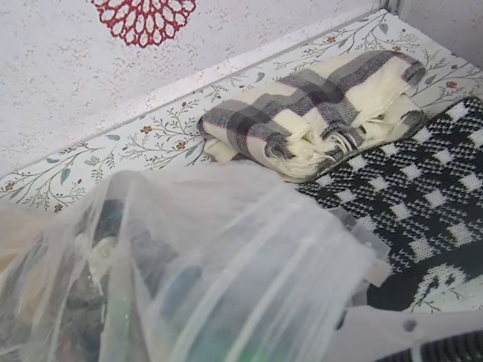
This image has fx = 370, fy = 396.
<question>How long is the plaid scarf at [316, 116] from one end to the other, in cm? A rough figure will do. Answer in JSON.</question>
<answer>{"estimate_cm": 28}</answer>
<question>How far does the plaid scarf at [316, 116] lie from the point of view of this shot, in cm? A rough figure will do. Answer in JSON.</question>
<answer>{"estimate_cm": 47}</answer>
